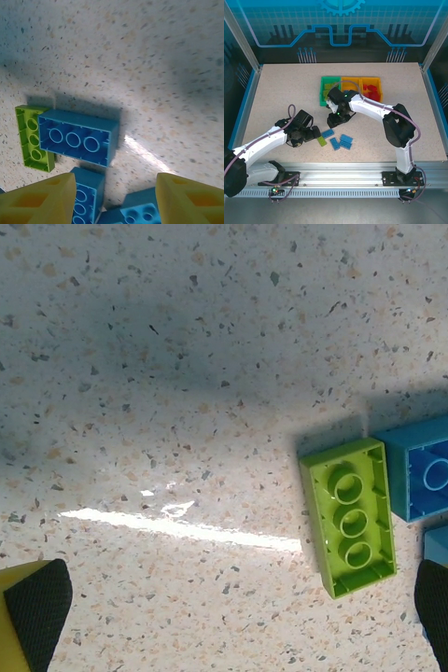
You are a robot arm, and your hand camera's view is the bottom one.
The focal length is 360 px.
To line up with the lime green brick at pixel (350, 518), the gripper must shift right.
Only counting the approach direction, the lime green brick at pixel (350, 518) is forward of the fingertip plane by 0.055m.
